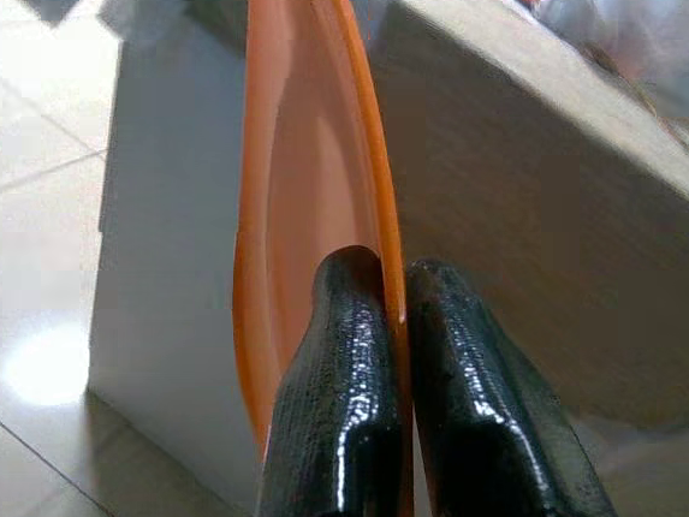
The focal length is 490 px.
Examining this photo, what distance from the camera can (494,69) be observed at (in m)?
0.272

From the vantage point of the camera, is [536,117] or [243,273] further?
[536,117]

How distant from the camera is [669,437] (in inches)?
12.95

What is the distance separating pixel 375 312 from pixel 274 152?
0.106m

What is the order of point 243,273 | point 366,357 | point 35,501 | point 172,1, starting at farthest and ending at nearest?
point 35,501 → point 172,1 → point 243,273 → point 366,357

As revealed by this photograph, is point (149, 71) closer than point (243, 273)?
No

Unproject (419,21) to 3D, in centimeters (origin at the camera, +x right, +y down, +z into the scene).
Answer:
(4.3, -13.8, 27.6)

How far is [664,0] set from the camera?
1.378 feet

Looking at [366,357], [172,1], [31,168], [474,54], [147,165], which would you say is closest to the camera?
[366,357]

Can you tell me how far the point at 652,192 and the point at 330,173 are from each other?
22.2 centimetres

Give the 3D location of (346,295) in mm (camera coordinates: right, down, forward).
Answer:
(0, 6, 75)

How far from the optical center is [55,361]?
2.670 ft

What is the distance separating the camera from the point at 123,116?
1.388ft

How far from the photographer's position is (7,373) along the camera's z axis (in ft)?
2.546

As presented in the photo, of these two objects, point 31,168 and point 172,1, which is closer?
point 172,1

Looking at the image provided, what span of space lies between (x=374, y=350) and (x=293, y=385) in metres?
0.012

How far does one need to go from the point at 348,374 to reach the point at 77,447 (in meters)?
0.855

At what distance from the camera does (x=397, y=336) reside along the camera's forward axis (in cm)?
7.4

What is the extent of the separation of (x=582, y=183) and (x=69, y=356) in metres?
0.842

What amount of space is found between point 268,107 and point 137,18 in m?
0.266

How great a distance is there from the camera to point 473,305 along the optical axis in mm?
73

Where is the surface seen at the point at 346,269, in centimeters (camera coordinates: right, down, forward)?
(0.0, 0.2, 8.1)

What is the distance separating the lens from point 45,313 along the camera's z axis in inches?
33.40
